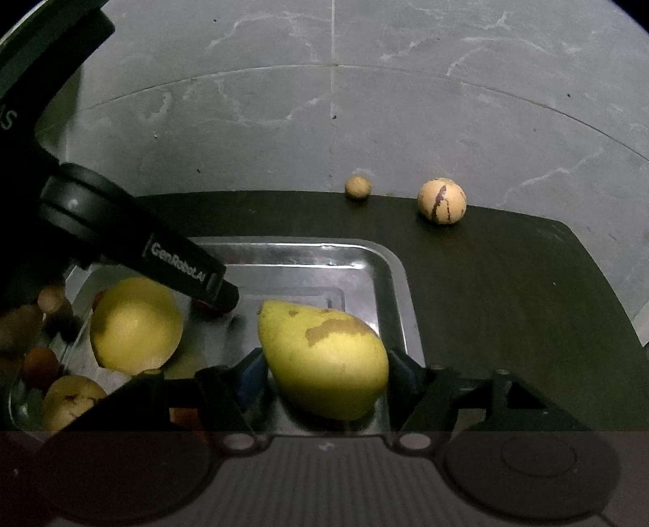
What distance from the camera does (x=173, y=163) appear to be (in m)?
0.304

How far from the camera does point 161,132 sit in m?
0.275

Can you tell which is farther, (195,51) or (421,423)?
(195,51)

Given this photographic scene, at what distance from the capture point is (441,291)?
21.8 cm

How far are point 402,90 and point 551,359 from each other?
0.266 metres

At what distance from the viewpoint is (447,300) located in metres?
0.212

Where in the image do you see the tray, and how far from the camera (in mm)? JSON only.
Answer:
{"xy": [390, 284], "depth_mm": 206}

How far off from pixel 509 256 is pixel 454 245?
0.193 feet

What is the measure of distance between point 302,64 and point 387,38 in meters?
0.084

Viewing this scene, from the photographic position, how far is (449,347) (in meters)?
0.183

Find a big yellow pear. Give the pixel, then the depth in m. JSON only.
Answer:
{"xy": [325, 359], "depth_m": 0.113}

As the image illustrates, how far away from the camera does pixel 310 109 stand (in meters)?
0.261

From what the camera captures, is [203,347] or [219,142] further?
[219,142]

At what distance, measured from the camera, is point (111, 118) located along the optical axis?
25.3cm

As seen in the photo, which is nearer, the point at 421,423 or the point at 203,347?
the point at 421,423

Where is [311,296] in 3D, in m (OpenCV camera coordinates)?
(-0.013, 0.008, 0.213)

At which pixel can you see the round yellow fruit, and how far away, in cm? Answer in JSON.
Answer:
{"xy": [136, 324], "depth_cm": 13.6}

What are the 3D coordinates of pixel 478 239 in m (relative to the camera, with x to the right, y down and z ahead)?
(0.146, -0.044, 0.267)

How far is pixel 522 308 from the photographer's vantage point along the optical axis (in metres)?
0.205

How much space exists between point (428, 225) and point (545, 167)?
0.572ft
